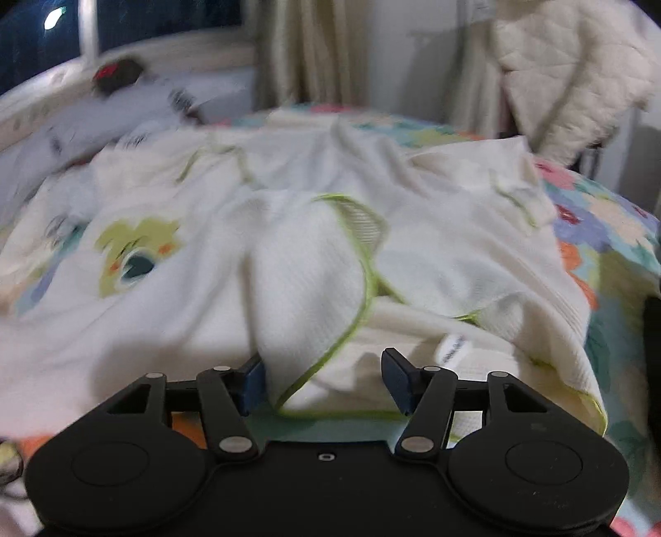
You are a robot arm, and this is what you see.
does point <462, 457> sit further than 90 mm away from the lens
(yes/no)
No
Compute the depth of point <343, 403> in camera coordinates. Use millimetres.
Around 137 mm
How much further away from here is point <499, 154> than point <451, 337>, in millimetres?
Around 204 mm
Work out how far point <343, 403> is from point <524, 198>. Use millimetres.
Around 281 mm
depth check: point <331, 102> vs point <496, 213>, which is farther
Point <331, 102>
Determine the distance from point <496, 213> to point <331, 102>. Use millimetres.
Around 1120 mm
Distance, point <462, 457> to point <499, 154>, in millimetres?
Around 408 mm
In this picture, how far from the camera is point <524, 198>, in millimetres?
Around 266 mm
